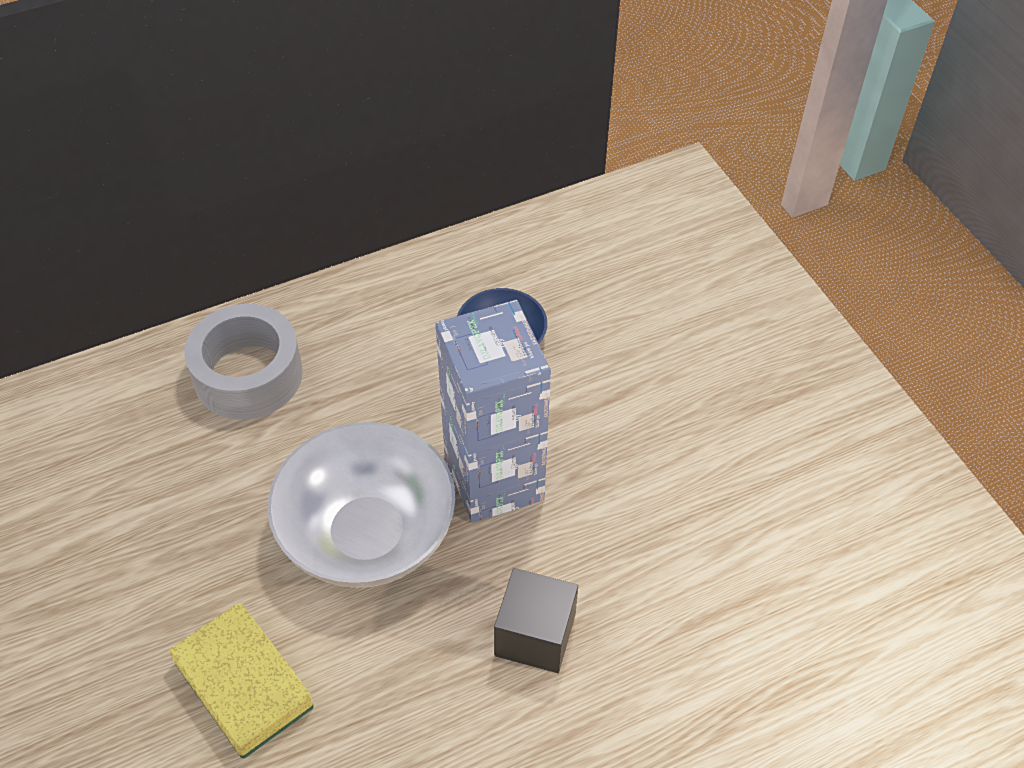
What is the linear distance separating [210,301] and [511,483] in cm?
67.0

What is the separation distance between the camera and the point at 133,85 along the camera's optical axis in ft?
4.392

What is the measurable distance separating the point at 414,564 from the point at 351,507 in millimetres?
121

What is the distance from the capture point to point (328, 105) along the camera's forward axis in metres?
1.478

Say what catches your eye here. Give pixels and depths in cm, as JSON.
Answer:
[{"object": "cube", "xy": [535, 620], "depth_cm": 104.0}]

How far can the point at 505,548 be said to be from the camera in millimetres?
1147

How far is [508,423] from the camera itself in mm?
1053

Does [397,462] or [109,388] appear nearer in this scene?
[397,462]

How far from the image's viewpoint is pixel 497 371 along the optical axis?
1012 millimetres

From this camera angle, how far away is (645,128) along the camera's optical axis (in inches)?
113.61

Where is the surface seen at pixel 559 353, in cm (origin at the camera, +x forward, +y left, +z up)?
(128.3, -4.9, 3.1)

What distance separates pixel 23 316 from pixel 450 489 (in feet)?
2.250

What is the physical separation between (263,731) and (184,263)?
729 mm

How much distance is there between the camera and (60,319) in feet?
5.059

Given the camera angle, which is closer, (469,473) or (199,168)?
(469,473)

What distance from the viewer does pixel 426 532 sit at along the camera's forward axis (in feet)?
3.743

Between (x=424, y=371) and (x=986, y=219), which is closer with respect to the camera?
(x=424, y=371)

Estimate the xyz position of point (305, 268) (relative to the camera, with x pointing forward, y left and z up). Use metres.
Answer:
(1.668, 0.276, 0.155)
